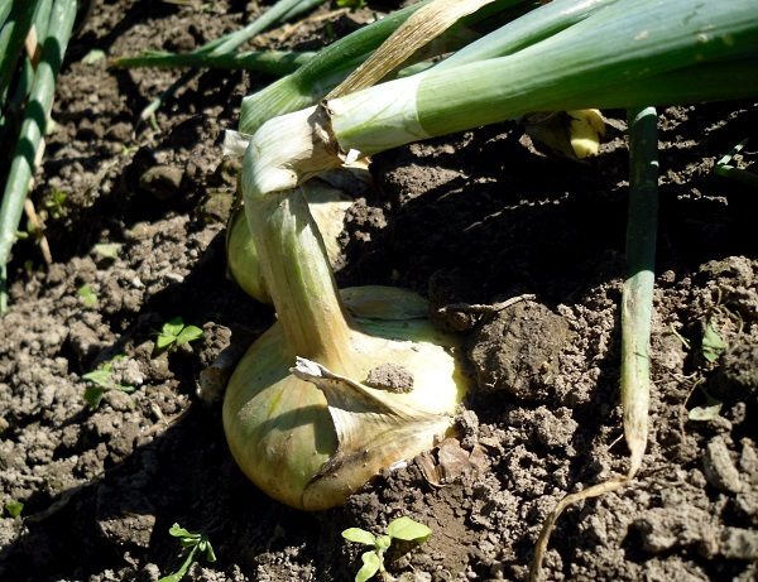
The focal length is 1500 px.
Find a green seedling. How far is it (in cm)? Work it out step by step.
Location: (102, 384)
Endpoints: (86, 402), (123, 356)
Size in the image = √((123 - 86)² + (402 - 356)²) = 59 px
Real size ≈ 2.5 cm
Depth = focal length × real size / size in the image = 1500 × 2.5 / 59 = 63.6 cm
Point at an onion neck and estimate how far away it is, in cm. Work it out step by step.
Location: (294, 235)
Endpoints: (277, 119), (322, 364)
Size in the image = √((322 - 277)² + (364 - 119)²) = 249 px
Real size ≈ 8.6 cm
Depth = focal length × real size / size in the image = 1500 × 8.6 / 249 = 51.8 cm
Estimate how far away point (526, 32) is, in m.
0.51
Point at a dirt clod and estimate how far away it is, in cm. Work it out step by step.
Location: (519, 350)
Endpoints: (480, 389), (557, 314)
Size in the image = √((557 - 480)² + (389 - 314)²) = 107 px
Real size ≈ 3.7 cm
Depth = focal length × real size / size in the image = 1500 × 3.7 / 107 = 51.9 cm
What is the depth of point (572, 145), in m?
0.59
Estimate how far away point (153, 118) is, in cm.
77.7
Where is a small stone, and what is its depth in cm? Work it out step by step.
Location: (720, 467)
Endpoints: (710, 441), (732, 492)
Size in the image = √((732 - 710)² + (492 - 441)²) = 56 px
Real size ≈ 1.8 cm
Depth = focal length × real size / size in the image = 1500 × 1.8 / 56 = 48.2 cm
